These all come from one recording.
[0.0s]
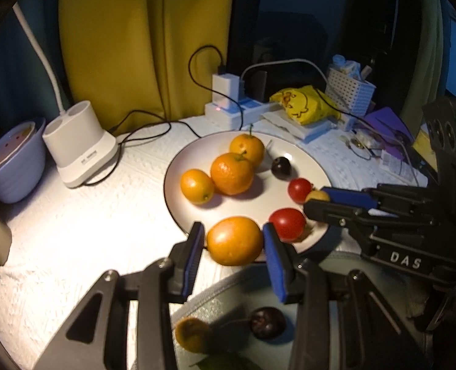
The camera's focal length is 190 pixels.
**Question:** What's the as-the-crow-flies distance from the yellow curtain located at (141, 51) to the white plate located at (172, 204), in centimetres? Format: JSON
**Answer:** {"result_cm": 21.8}

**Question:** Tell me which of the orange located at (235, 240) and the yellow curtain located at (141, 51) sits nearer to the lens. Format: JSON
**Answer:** {"result": "orange"}

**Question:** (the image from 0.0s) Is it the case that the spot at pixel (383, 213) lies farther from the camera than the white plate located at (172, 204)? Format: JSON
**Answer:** {"result": true}

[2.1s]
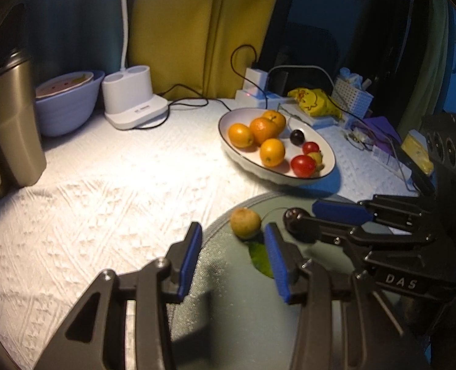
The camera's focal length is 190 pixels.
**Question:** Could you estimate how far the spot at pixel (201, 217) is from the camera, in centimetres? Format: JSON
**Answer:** {"result_cm": 17.3}

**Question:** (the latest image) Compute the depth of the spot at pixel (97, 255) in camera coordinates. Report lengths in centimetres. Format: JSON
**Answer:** {"result_cm": 12.1}

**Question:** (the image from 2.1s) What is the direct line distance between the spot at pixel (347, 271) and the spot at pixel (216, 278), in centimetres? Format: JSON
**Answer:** {"result_cm": 13.2}

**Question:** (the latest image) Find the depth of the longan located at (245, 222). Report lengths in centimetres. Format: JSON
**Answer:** {"result_cm": 14.9}

